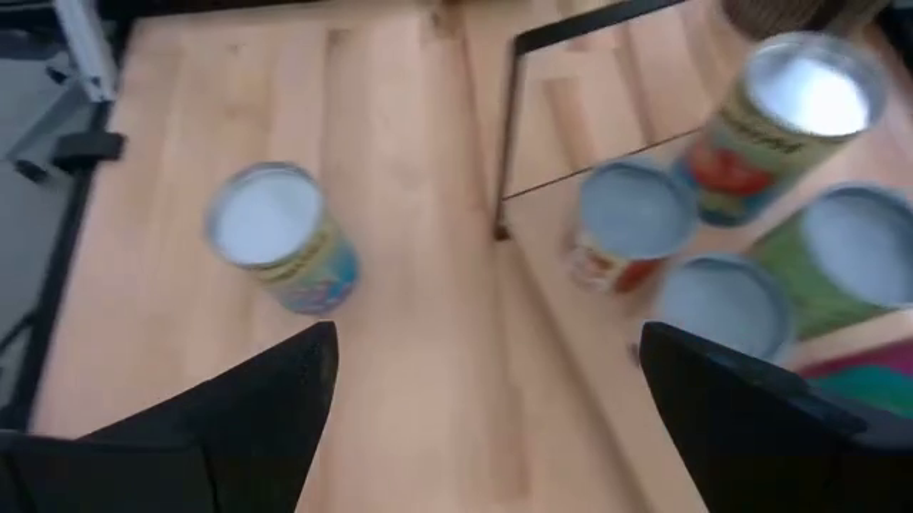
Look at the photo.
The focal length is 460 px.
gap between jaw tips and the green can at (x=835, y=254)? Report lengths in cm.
20.8 cm.
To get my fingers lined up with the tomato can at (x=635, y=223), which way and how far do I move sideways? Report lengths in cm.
I'd say 9.2 cm to the right.
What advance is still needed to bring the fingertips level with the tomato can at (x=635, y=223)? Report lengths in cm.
Looks like 15.4 cm.
